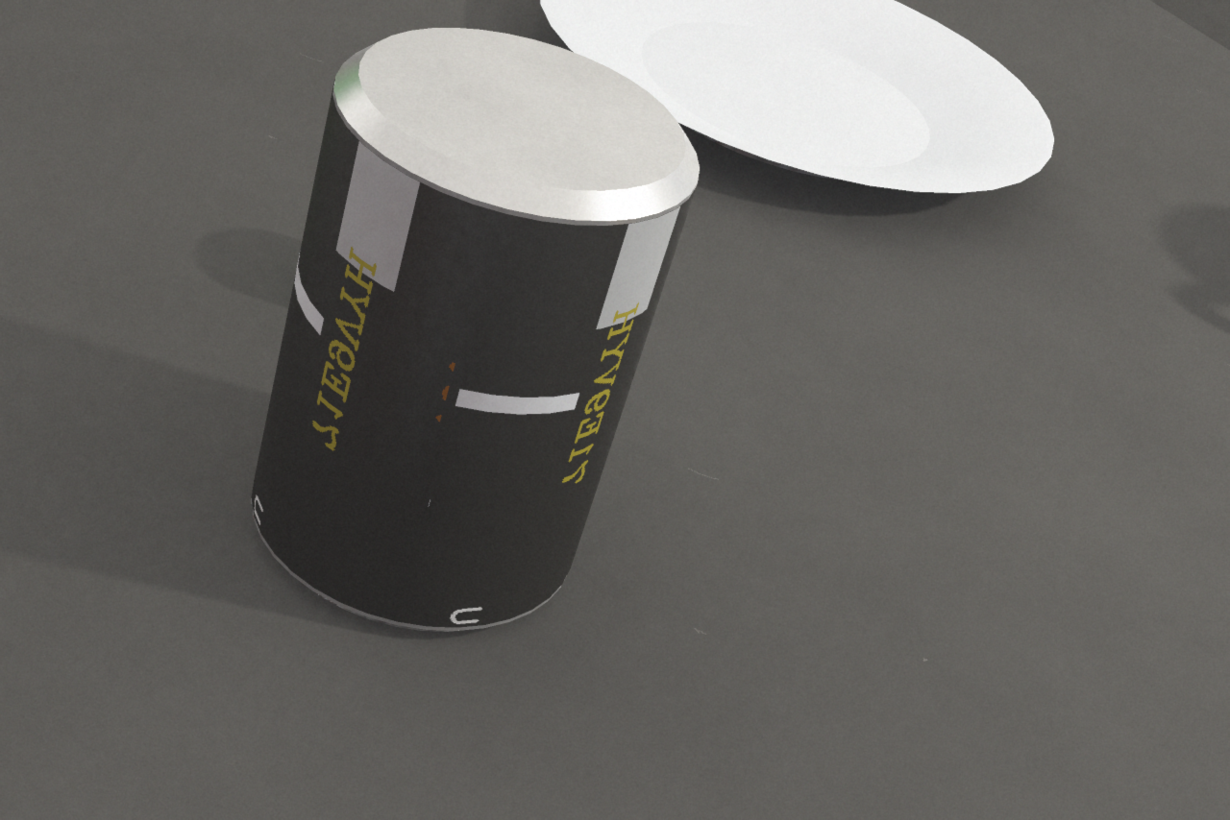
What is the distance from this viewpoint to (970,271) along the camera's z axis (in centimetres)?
61.3

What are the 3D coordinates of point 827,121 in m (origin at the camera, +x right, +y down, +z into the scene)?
(0.078, -0.105, 0.674)

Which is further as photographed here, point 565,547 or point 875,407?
point 875,407

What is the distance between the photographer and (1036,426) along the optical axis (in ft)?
1.77

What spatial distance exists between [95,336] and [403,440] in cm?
12.5

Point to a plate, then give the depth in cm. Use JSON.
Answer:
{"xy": [824, 86], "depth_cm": 70.0}

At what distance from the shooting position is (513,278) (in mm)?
343

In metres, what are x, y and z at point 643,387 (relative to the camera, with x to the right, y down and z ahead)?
(0.008, -0.006, 0.500)

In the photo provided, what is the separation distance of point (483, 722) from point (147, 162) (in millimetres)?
227

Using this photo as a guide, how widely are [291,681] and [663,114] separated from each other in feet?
0.45

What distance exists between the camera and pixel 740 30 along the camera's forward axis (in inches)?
28.55

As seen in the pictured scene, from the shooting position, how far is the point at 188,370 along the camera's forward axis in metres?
0.45

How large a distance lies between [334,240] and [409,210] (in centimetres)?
2.3

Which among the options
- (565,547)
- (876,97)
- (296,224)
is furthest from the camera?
(876,97)

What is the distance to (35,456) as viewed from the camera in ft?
1.34

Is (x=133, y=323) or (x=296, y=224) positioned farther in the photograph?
(x=296, y=224)

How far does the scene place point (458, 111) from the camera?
1.158 ft

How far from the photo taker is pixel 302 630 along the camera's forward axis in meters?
0.39
